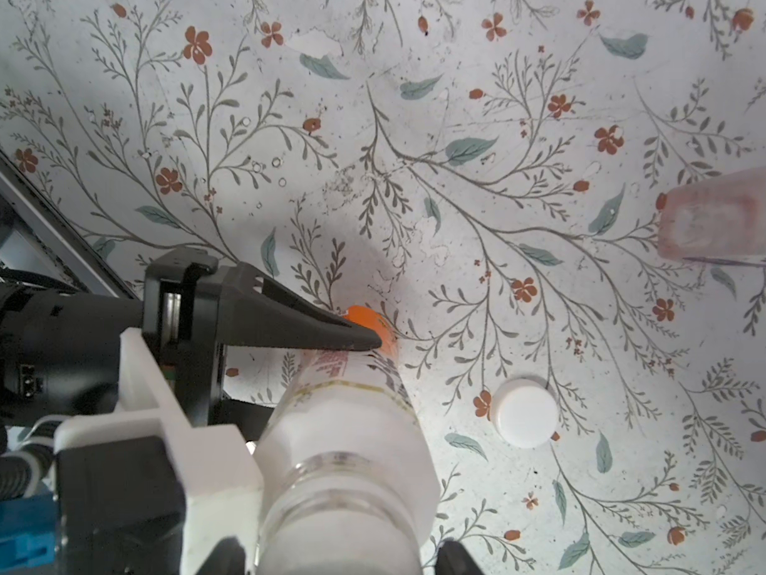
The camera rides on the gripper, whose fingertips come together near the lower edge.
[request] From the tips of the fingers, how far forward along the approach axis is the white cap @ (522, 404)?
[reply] Around 15.4 cm
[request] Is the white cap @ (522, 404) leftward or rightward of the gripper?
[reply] Right
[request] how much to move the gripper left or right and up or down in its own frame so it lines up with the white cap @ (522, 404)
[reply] 11.3 cm right, then 7.0 cm down
